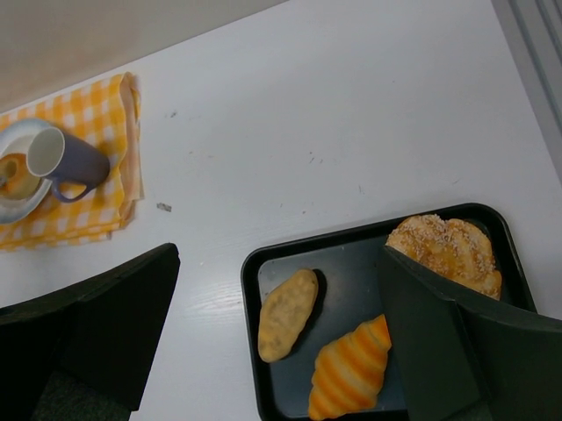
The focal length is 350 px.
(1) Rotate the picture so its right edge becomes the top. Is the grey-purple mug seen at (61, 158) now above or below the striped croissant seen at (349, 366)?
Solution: below
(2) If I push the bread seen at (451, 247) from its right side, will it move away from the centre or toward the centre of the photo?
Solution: toward the centre
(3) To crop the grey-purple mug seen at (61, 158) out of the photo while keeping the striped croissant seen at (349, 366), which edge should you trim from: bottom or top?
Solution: top
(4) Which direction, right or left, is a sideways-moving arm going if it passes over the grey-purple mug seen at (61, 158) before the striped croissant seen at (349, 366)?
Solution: right
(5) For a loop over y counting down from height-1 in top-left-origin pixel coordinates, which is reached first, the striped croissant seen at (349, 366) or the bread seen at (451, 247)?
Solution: the striped croissant
